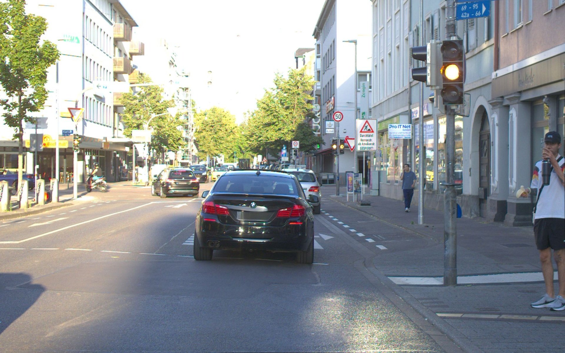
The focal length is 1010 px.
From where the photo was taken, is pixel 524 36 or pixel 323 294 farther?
pixel 524 36

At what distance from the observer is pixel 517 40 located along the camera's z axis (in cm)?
2558

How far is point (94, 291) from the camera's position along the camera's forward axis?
1167cm

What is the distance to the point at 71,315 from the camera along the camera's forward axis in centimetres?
984

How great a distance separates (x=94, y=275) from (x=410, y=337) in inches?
222

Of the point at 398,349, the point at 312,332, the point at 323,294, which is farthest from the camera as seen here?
the point at 323,294

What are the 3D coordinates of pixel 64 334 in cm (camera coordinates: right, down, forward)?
(-187, 138, 869)

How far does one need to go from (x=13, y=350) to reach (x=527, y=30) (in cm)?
1910

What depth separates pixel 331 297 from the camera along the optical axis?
1178cm

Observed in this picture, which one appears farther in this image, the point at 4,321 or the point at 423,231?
the point at 423,231

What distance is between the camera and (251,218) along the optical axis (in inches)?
583

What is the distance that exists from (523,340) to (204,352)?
2.83 metres

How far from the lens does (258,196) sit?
14793mm

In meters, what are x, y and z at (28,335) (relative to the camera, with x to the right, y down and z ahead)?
(-2.15, 1.38, 8.61)

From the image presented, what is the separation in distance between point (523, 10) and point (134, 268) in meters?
14.7

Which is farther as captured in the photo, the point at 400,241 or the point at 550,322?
the point at 400,241

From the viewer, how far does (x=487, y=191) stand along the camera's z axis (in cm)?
3013

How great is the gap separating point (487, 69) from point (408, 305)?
18994mm

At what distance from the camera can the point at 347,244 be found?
2106 centimetres

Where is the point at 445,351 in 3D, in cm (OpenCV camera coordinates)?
(134, 144, 818)

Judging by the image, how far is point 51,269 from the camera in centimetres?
1397

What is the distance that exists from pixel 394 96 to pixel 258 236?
36.4m

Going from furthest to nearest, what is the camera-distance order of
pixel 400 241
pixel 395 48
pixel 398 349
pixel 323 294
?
pixel 395 48 > pixel 400 241 > pixel 323 294 > pixel 398 349
